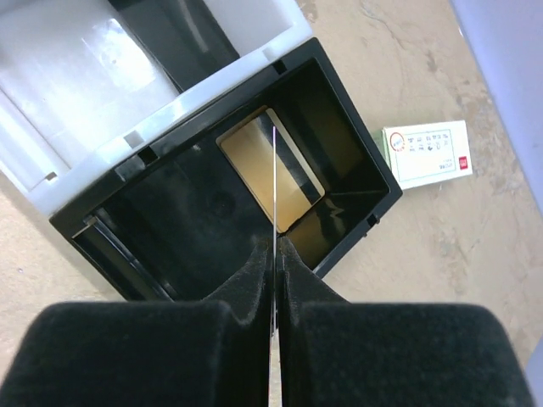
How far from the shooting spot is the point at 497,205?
41.2cm

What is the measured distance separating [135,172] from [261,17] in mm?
128

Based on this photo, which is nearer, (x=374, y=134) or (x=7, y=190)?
(x=7, y=190)

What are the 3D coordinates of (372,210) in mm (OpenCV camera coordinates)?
(64, 2, 222)

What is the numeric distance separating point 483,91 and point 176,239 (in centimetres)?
39.6

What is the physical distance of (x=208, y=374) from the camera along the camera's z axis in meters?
0.031

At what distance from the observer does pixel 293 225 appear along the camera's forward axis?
27.6 centimetres

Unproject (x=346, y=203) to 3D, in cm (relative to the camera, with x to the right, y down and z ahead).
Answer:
(5.3, -0.3, 25.3)

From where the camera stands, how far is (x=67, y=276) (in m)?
0.209

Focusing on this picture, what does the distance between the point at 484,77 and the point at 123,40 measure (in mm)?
401

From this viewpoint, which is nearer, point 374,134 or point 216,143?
point 216,143

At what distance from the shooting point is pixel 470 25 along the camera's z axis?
1.276ft

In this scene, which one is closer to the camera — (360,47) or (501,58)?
(360,47)

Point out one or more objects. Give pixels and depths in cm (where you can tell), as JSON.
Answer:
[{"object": "thin card", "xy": [276, 186]}, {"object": "gold card", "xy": [254, 156], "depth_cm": 26.2}, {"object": "tray", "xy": [374, 182], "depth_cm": 23.7}]

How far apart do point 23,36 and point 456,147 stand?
0.356 m

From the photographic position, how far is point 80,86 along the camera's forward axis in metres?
0.212

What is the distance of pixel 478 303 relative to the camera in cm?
39.5

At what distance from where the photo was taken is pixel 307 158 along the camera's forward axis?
28.1cm
